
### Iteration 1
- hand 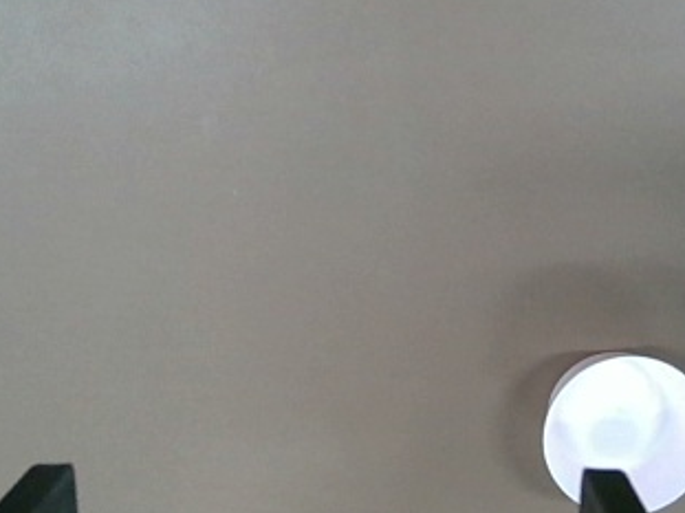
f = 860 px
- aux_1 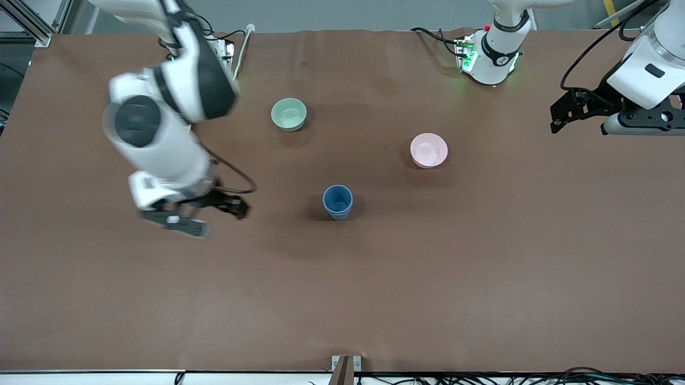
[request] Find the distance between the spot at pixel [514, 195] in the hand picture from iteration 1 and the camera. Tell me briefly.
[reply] I'd estimate 609 millimeters.
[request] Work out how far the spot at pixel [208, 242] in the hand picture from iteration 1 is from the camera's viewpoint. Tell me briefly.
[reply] 629 millimeters.

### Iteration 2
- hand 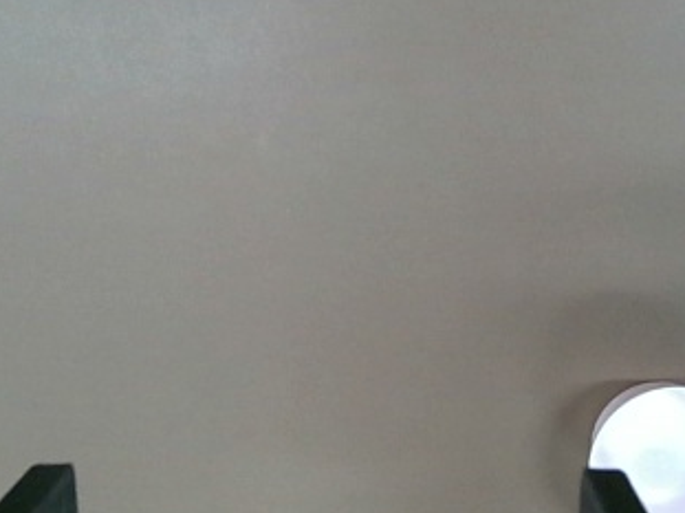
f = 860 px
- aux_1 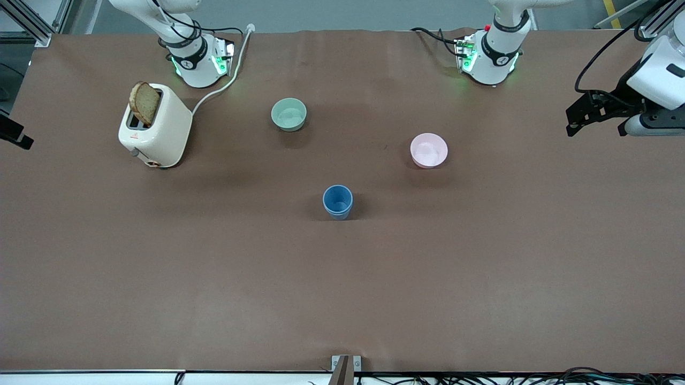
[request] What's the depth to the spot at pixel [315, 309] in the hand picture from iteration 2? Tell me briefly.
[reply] The depth is 640 millimeters.
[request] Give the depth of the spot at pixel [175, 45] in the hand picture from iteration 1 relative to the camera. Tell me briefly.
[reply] That's 599 millimeters.
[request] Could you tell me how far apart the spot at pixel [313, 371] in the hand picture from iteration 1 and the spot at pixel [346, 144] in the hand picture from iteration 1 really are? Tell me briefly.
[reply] Straight line: 171 millimeters.
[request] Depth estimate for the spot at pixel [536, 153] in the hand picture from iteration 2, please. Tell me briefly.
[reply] About 604 millimeters.
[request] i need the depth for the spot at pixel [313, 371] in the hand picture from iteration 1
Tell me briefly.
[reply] 646 millimeters from the camera.
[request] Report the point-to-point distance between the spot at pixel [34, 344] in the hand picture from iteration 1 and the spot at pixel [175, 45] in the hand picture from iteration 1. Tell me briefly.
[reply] Looks like 248 millimeters.
